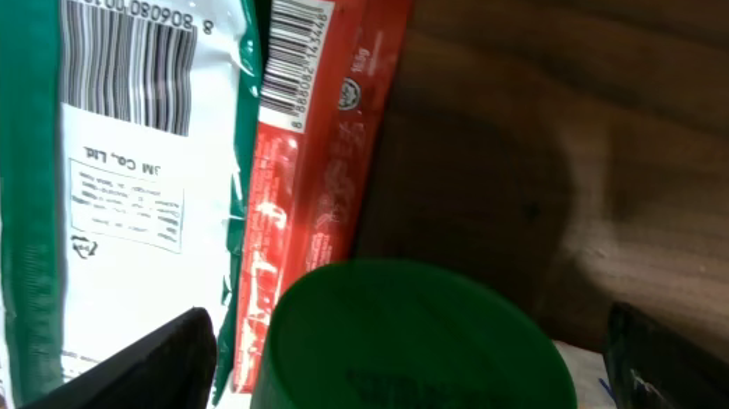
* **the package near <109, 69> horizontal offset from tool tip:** left: 2.9 in
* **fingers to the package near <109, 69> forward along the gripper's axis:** 1.7 in
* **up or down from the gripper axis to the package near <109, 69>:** up
